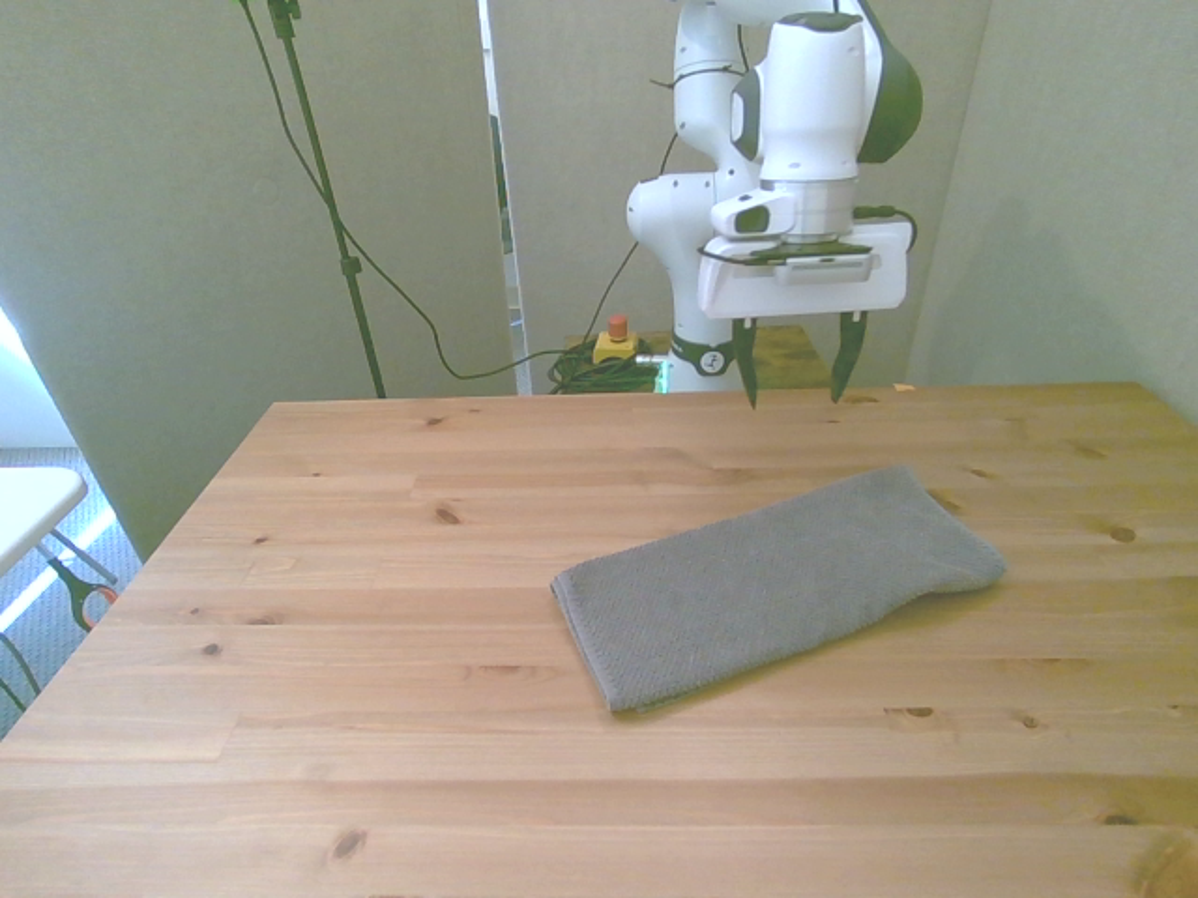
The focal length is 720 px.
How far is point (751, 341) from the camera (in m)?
0.720
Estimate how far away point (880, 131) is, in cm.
68.8
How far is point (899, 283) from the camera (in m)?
0.691
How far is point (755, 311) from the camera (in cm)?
70.0
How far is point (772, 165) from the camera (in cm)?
64.3
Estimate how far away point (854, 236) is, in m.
0.672
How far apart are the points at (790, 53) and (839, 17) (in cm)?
4.9
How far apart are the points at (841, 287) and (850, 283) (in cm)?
0.9
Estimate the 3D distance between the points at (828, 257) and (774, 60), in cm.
17.7
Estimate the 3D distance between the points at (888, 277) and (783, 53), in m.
0.224
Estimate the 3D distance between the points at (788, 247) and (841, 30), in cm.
17.4
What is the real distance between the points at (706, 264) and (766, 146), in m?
0.113
